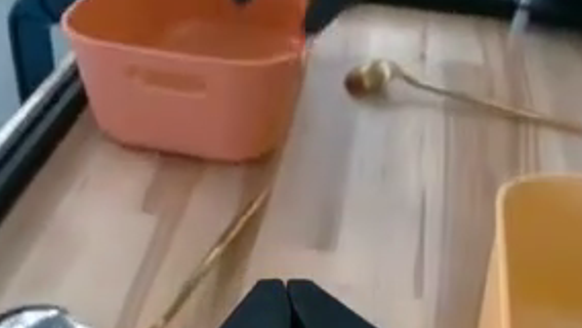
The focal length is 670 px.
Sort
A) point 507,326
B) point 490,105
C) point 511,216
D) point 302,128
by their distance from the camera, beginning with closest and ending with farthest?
point 507,326
point 511,216
point 302,128
point 490,105

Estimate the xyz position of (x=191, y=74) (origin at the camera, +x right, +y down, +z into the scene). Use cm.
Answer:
(-5.5, -4.9, 36.4)

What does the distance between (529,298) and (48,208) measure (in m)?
0.26

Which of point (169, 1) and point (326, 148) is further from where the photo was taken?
point (169, 1)

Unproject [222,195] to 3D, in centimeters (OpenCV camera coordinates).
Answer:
(-4.1, 1.9, 39.0)

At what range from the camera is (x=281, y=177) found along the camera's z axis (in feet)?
1.34

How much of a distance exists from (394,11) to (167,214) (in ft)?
1.09

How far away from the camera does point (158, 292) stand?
0.33 meters

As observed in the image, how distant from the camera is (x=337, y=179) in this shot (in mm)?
412

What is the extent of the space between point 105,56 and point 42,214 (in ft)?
0.32

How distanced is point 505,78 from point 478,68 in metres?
0.02

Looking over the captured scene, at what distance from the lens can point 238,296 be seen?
12.98 inches

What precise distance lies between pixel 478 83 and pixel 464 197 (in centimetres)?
14.3

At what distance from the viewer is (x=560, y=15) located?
595 millimetres

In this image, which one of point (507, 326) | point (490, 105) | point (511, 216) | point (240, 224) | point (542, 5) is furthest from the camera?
point (542, 5)

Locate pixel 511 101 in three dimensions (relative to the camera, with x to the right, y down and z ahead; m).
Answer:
(0.158, -0.045, 0.500)

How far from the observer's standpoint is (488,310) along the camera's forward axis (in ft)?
0.88

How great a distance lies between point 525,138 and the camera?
0.46 m

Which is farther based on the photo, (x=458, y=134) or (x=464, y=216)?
(x=458, y=134)

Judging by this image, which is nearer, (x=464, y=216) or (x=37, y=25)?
(x=464, y=216)

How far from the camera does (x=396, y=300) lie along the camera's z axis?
33.7cm

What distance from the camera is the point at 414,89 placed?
0.51 meters

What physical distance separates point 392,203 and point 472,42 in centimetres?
23.3
